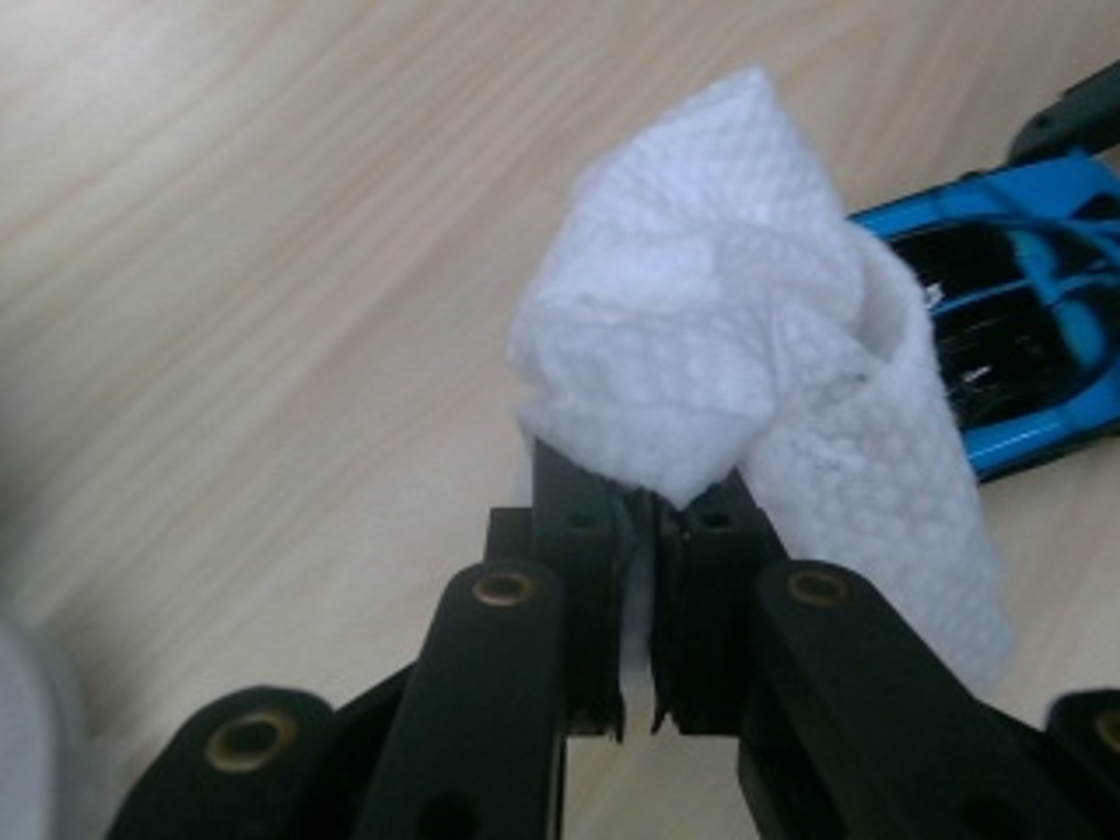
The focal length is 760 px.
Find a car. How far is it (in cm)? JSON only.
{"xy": [1069, 288], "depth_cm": 16.1}
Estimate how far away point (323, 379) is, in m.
0.171
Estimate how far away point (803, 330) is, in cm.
10.0
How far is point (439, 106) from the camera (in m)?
0.200
